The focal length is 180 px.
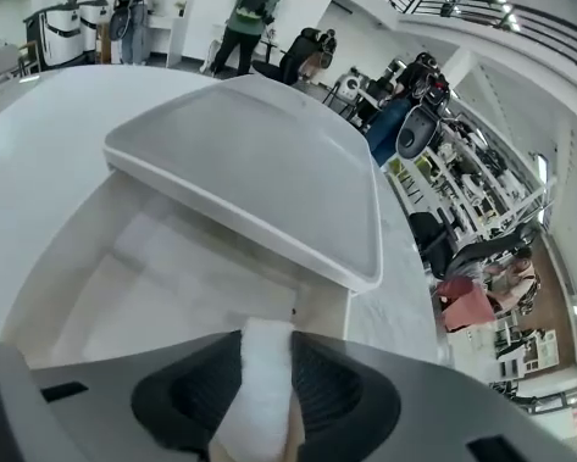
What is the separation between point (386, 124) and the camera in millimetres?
1348

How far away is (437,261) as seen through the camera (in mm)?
1164

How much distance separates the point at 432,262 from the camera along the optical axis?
119.0cm

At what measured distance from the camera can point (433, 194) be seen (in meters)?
2.529

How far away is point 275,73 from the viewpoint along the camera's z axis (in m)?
1.965

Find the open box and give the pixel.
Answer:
(73, 256)

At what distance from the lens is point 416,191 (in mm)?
3435

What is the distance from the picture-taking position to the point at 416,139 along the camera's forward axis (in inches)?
50.36

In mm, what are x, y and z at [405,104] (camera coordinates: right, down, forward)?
(916, -985, 1180)

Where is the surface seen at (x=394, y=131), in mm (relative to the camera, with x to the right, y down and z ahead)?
(884, -832, 1354)

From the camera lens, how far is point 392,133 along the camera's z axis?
139.0 centimetres
